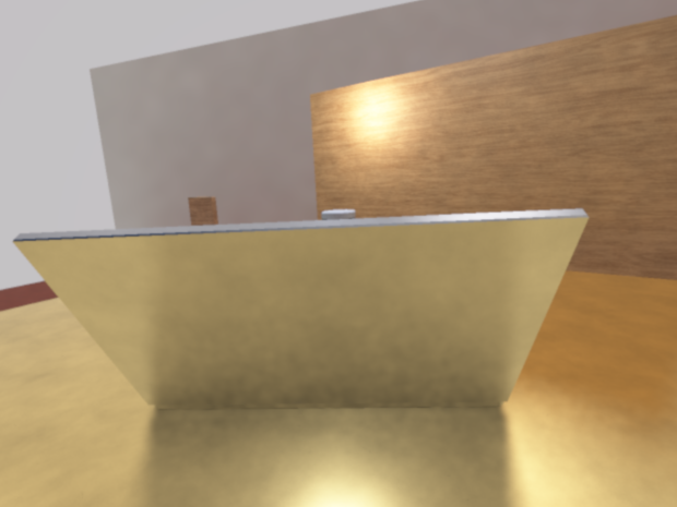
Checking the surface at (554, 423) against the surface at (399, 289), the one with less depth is the surface at (399, 289).
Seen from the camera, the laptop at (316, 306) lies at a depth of 278 mm.
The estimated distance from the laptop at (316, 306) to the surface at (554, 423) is 241 mm.
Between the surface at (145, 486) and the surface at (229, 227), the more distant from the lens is the surface at (145, 486).
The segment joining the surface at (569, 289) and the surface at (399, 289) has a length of 578 mm.
